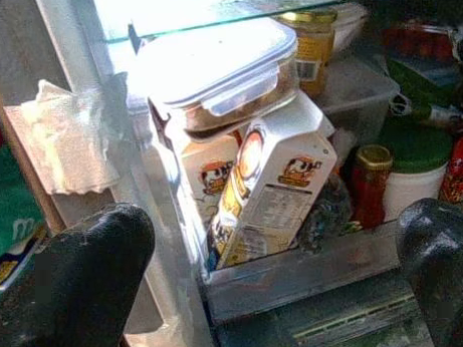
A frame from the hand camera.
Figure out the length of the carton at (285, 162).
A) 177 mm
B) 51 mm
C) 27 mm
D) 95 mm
A)
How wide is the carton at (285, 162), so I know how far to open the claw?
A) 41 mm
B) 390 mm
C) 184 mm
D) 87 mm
D)
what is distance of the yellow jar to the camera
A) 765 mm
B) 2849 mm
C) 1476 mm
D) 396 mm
D)
